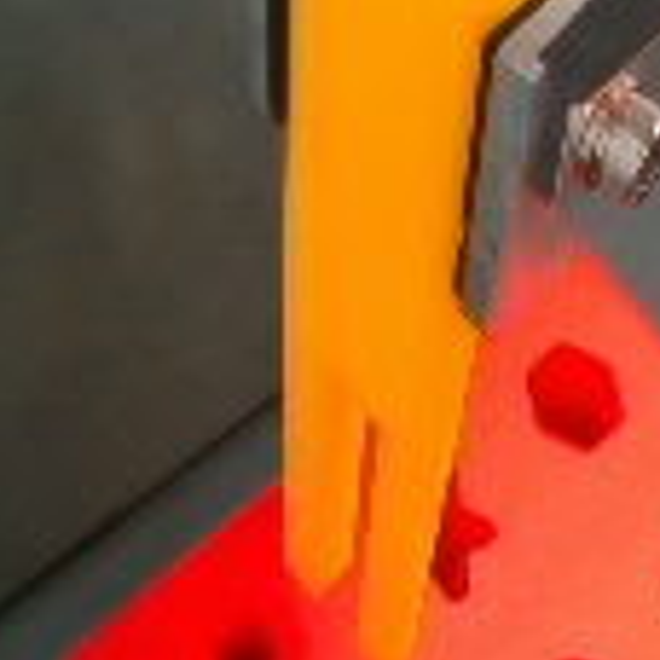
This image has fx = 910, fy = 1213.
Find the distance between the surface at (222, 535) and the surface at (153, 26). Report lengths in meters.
0.142 meters
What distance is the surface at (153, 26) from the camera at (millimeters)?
332 millimeters
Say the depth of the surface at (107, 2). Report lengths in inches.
12.7 inches
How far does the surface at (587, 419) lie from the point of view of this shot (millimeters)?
354 millimeters
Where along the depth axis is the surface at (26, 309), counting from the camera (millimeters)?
317 millimeters
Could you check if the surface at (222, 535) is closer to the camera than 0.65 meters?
Yes
